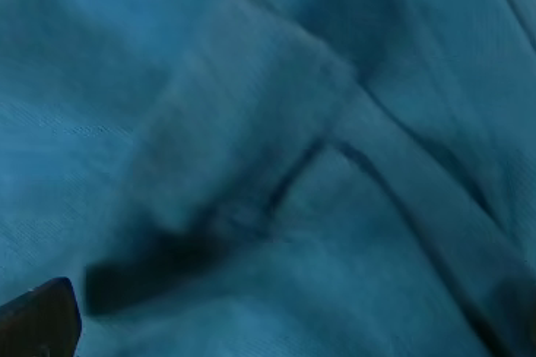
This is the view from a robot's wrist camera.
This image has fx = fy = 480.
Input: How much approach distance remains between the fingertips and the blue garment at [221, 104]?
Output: Roughly 5.1 cm.
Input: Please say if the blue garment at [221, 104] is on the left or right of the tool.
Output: I'm going with left.
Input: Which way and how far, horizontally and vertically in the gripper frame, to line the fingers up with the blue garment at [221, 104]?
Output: It's 2.6 cm to the left and 2.3 cm up.
